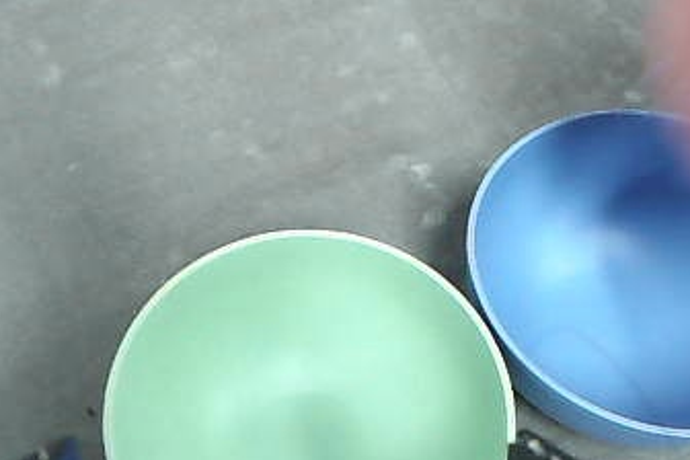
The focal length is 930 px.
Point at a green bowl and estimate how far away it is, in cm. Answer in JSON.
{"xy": [309, 393], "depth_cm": 41.0}
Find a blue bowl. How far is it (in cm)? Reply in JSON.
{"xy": [656, 315], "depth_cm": 42.5}
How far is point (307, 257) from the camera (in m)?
0.380
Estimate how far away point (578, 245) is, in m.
0.443
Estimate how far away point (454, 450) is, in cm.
36.1
